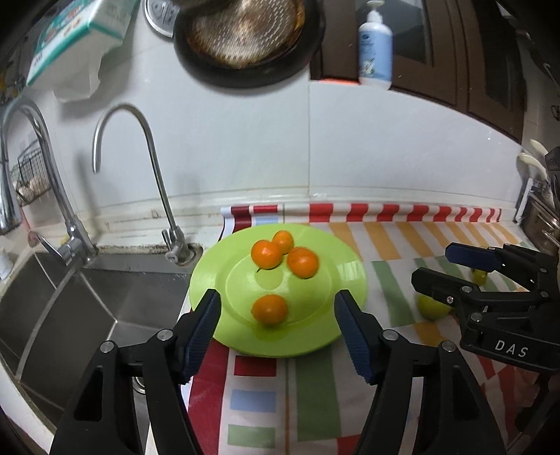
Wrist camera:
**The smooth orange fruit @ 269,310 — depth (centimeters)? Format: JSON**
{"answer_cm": 20.8}

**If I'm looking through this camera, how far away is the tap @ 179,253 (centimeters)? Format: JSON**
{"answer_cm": 31.0}

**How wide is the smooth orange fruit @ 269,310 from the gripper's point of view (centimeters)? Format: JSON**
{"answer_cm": 3.7}

